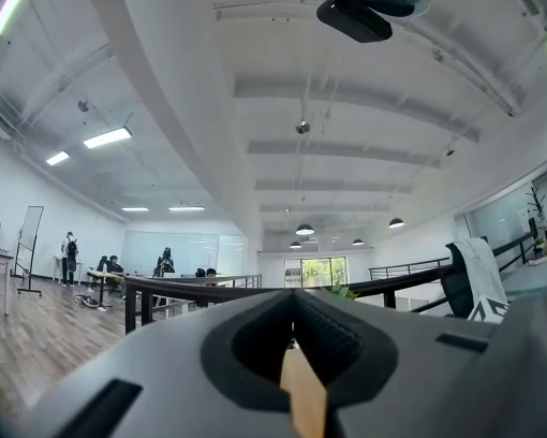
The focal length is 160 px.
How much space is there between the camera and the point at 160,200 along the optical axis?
5.686 metres

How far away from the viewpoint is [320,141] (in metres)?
3.116

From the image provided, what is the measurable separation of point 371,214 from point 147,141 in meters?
7.957

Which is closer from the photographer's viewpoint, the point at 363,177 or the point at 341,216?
the point at 363,177

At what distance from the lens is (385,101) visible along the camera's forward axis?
2023 millimetres

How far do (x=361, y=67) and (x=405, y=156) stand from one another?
3013mm

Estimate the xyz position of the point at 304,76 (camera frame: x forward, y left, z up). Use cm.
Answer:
(188.1, -41.8, 212.3)

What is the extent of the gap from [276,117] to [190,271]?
5.397 metres

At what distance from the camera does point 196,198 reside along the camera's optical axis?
5394 mm

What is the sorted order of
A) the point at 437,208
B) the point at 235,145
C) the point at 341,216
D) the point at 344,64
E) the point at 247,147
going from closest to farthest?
the point at 344,64
the point at 235,145
the point at 247,147
the point at 437,208
the point at 341,216

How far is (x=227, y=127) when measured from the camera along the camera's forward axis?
227.3 centimetres

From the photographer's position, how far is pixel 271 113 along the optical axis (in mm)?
2618

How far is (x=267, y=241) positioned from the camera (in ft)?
23.747

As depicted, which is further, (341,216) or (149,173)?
(341,216)

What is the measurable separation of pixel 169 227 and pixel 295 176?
16.258ft

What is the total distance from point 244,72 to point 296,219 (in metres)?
5.608

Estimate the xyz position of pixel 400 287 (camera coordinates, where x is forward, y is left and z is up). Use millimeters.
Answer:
(781, -760, -431)

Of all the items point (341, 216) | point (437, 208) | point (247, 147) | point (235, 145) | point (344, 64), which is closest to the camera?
point (344, 64)

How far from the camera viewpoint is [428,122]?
2.078 metres

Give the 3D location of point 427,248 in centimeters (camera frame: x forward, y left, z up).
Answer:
(434.3, -547.5, -116.6)

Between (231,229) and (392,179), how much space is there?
19.290 feet

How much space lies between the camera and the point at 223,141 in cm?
215.4

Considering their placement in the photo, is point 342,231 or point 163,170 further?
point 342,231
